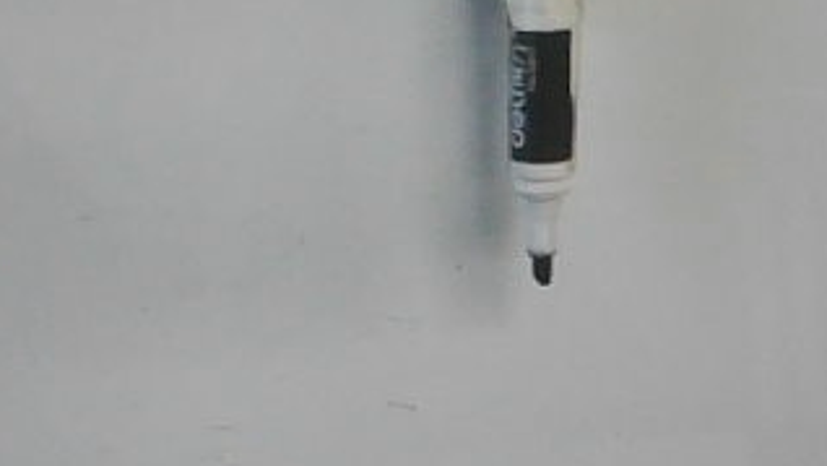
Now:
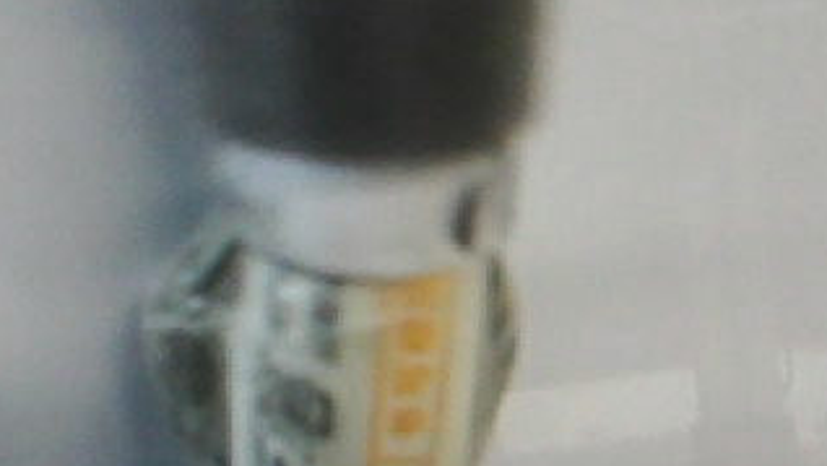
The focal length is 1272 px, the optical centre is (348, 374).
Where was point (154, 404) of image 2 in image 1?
out of view
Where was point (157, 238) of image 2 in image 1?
out of view
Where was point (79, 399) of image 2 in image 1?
out of view
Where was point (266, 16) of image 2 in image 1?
out of view
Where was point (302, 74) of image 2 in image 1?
out of view
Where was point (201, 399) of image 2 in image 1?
out of view
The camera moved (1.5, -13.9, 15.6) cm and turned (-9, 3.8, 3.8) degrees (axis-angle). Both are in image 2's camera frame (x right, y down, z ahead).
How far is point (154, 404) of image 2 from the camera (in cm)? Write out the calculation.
In image 1: out of view, so can't triangulate
Depth ≈ 11.1 cm
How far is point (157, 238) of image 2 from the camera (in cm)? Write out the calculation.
In image 1: out of view, so can't triangulate
Depth ≈ 10.4 cm
